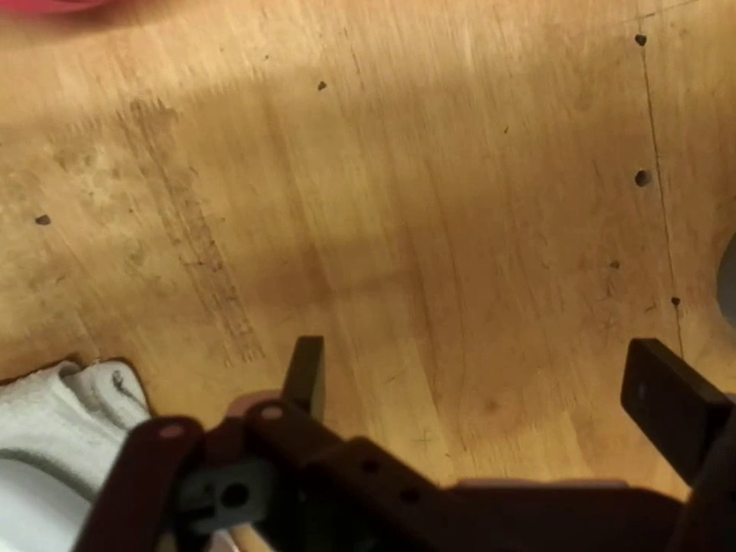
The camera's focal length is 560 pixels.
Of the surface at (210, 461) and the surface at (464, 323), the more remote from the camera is the surface at (464, 323).
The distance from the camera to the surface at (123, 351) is 28.3cm.
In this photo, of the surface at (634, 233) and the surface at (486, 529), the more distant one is the surface at (634, 233).
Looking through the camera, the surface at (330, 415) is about 31.0cm away.
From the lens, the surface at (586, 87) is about 28.7cm away.
